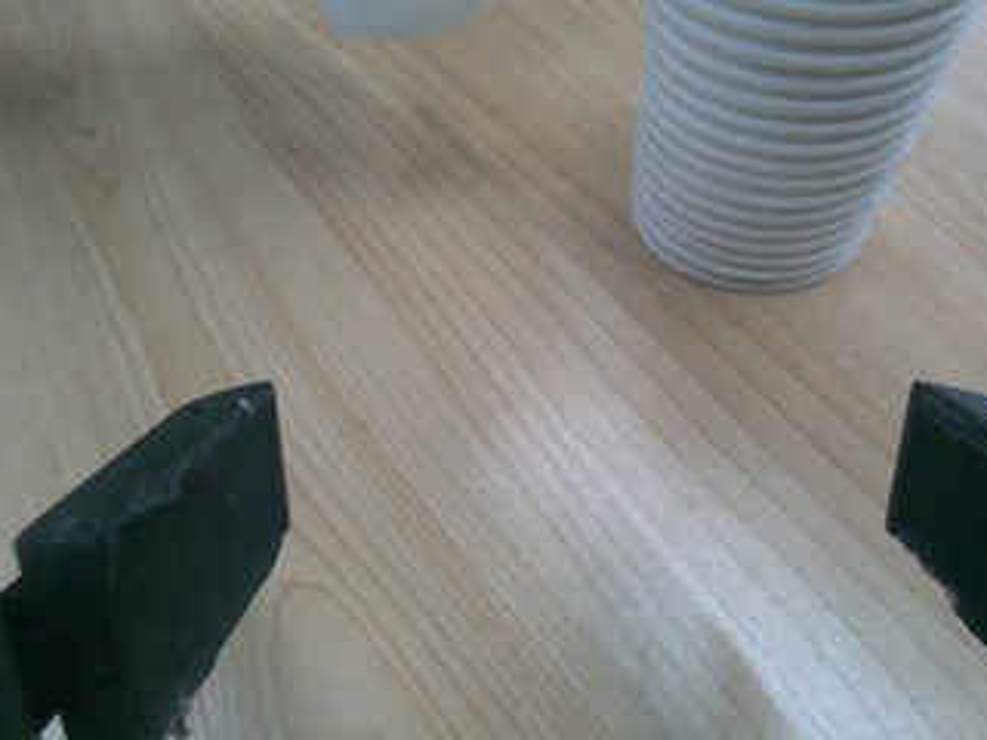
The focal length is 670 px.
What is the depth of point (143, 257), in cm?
21.7
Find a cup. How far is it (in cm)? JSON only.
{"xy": [788, 84], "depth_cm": 14.0}
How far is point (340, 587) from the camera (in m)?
0.15
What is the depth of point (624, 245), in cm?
20.6
